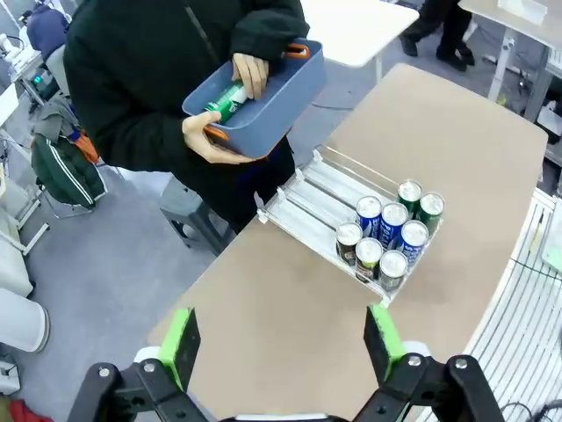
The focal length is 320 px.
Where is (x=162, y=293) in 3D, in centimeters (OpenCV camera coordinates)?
(-70.0, 47.1, 172.9)

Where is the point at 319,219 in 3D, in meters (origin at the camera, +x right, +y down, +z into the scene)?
(0.091, 0.015, 0.766)

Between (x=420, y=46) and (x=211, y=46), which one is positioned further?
(x=420, y=46)

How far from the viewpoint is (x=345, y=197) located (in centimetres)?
77.8

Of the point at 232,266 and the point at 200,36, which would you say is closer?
the point at 200,36

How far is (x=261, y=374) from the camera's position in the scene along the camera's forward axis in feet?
2.017

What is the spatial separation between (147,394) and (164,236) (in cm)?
197.0

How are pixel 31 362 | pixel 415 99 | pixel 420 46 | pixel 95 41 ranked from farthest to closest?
pixel 420 46 > pixel 31 362 > pixel 415 99 > pixel 95 41

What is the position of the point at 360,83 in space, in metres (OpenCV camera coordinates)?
(0.608, -0.998, 2.258)

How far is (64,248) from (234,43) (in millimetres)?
2260

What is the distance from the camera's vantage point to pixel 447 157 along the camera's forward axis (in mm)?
775

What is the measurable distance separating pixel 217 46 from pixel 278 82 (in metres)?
0.163

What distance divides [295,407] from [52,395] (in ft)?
6.541

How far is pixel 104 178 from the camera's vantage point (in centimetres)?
233.2

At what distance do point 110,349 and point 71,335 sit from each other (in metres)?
0.376

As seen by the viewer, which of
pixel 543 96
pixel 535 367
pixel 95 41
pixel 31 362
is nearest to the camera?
pixel 95 41

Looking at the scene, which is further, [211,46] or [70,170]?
[70,170]

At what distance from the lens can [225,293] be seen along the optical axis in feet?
2.379

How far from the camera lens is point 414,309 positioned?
2.021ft

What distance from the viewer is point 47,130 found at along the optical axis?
1.574m

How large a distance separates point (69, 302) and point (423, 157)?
226.2 cm

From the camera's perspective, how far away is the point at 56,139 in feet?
5.368

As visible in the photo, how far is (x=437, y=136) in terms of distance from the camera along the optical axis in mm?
815
